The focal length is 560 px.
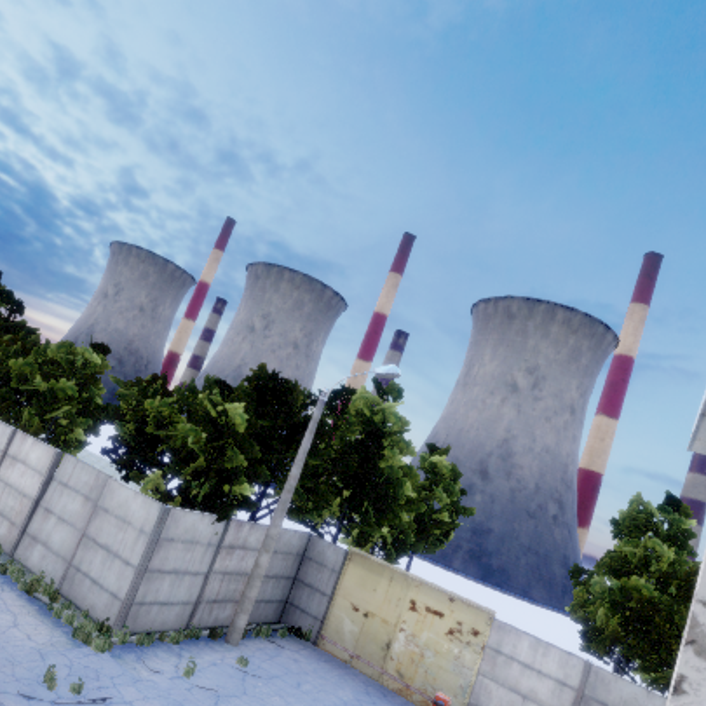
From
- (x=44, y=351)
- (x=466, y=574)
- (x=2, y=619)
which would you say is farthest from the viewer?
(x=466, y=574)

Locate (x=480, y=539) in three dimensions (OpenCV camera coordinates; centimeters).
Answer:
(1736, 2635, 7813)

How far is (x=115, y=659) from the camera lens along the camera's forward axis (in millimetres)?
13265

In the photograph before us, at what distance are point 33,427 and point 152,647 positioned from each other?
427 inches

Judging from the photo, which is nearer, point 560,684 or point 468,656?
point 560,684

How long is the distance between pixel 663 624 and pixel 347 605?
10.8m

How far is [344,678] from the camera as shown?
18423 millimetres

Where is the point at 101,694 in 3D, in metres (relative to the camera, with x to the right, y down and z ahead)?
(-5.48, 7.46, 11.34)

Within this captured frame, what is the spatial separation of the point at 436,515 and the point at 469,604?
15.6 metres

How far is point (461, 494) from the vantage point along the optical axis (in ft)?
119

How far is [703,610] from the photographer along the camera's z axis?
237 inches

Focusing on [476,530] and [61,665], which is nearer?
[61,665]

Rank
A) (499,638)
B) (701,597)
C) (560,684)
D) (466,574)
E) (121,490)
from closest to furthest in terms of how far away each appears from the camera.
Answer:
(701,597)
(121,490)
(560,684)
(499,638)
(466,574)

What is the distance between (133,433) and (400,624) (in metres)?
12.6

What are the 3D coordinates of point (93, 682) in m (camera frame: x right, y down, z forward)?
(-5.85, 7.42, 11.69)

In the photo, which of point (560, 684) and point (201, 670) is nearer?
point (201, 670)

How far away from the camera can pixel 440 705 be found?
16857mm

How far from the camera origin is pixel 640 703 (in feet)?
53.4

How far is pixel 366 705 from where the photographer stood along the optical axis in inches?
667

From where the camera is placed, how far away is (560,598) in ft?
254

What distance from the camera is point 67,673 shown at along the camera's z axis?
38.4ft

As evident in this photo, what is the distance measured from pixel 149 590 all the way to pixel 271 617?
736 cm

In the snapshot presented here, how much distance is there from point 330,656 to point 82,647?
9992 mm
